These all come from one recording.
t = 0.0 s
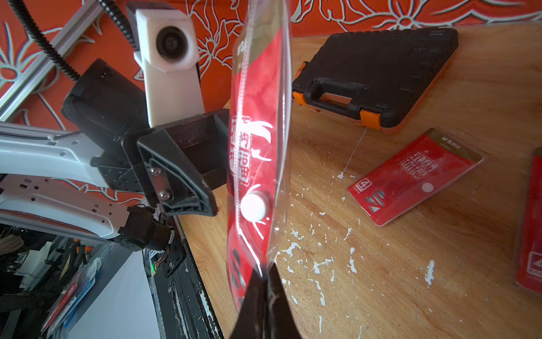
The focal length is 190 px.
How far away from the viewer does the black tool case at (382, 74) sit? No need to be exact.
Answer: approx. 35 cm
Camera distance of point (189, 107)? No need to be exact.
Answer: approx. 19 cm
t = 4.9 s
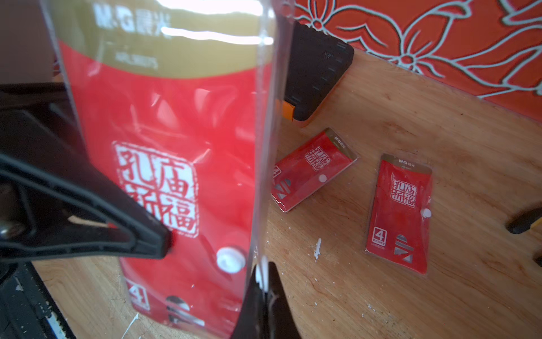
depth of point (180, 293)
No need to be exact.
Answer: approx. 12 cm
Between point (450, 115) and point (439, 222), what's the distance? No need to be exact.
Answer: approx. 21 cm
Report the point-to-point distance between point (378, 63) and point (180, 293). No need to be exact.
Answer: approx. 53 cm
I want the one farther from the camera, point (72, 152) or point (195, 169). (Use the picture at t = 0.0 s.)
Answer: point (72, 152)
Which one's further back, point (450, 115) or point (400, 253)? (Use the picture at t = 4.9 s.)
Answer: point (450, 115)
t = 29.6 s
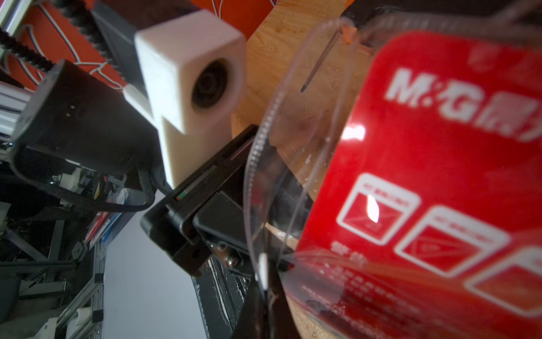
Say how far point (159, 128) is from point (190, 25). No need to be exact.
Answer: approx. 4 cm
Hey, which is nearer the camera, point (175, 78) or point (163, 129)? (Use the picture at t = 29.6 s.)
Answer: point (175, 78)
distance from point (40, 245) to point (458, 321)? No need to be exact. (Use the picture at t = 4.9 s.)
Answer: approx. 42 cm
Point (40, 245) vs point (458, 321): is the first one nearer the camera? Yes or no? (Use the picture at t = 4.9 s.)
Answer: yes
